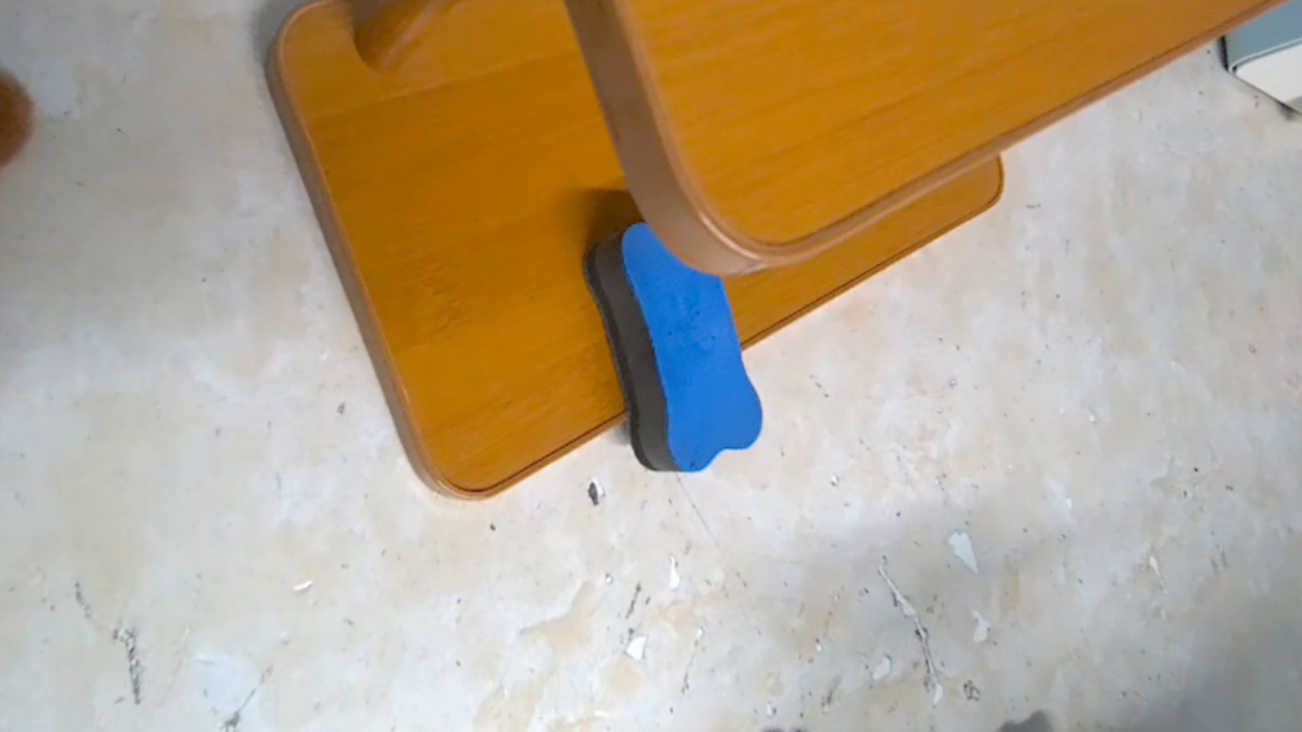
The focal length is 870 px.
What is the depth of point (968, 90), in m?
0.152
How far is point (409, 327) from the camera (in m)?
0.238
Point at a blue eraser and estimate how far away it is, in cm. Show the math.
Position in the image: (693, 410)
Edge pixels: (636, 224), (708, 463)
Apparent size = √((708 − 636)² + (463 − 224)²) = 250 px
Physical size ≈ 7.0 cm
Distance = focal length × physical size / apparent size = 870 × 7.0 / 250 = 24.4 cm
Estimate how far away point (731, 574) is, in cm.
29.3
